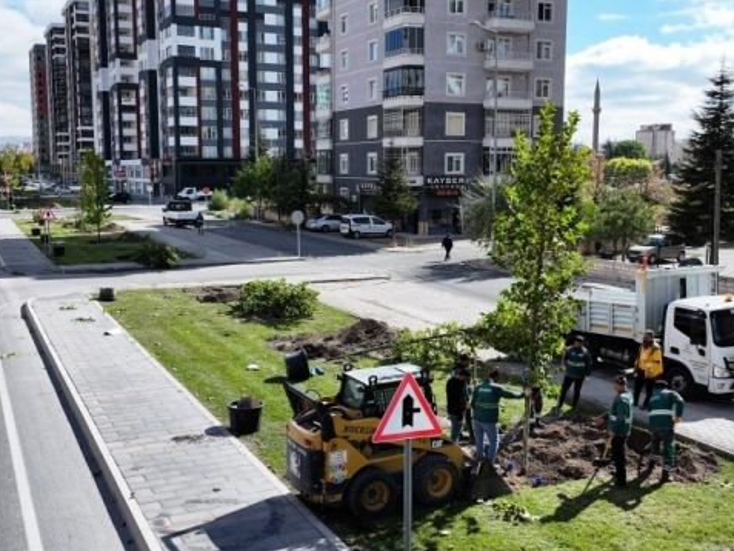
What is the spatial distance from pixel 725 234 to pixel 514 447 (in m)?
33.4

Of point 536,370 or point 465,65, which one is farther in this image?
point 465,65

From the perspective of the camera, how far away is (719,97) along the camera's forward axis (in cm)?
4322

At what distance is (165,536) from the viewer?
33.2 ft

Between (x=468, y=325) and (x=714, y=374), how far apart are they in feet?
31.2

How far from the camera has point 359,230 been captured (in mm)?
55769

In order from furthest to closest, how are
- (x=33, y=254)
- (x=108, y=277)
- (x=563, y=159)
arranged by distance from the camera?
(x=33, y=254) > (x=108, y=277) > (x=563, y=159)

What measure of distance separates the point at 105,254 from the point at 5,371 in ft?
80.4

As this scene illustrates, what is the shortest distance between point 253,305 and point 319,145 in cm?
4758

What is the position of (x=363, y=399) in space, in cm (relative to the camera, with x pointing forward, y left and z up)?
(1109, 4, -168)

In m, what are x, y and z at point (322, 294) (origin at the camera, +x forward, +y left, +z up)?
(31.86, 1.74, -0.75)

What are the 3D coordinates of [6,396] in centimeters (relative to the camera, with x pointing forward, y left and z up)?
(1693, 749, -251)

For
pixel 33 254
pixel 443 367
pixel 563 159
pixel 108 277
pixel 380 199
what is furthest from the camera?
pixel 380 199

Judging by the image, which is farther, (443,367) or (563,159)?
(443,367)

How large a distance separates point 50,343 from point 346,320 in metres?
8.93

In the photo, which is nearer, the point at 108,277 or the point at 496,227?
the point at 496,227

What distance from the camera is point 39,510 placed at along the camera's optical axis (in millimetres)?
11238

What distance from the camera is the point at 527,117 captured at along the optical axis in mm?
61160

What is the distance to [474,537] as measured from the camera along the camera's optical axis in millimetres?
10113

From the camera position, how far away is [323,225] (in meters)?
59.8

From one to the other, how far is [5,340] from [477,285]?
754 inches

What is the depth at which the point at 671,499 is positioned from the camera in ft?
38.1

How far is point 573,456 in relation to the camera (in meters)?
13.4
